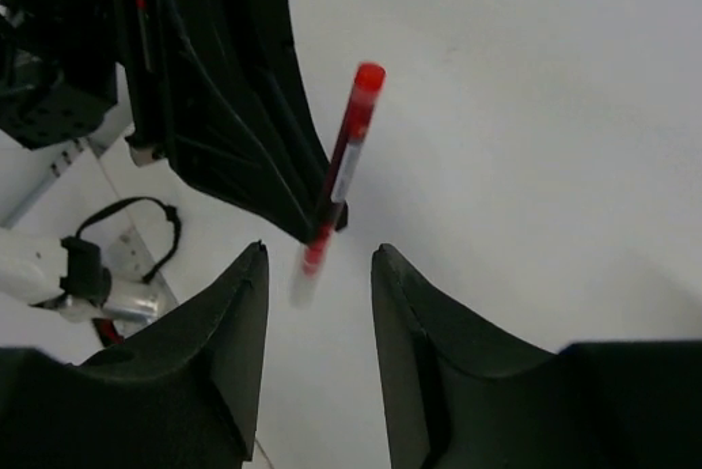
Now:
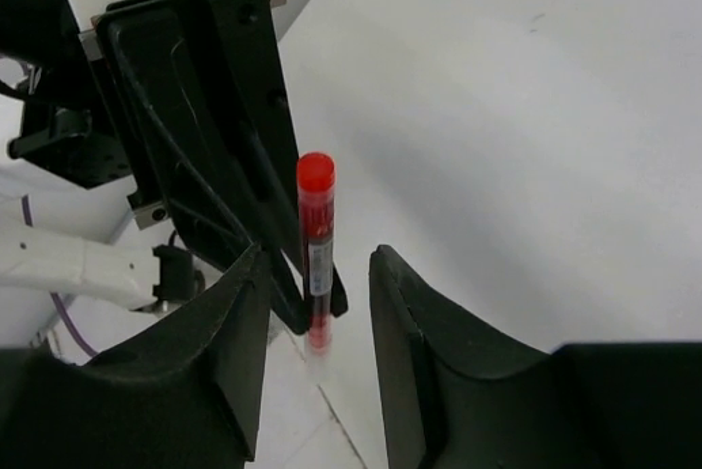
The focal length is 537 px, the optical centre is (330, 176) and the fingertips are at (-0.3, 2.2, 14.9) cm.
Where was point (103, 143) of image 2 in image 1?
[67, 97]
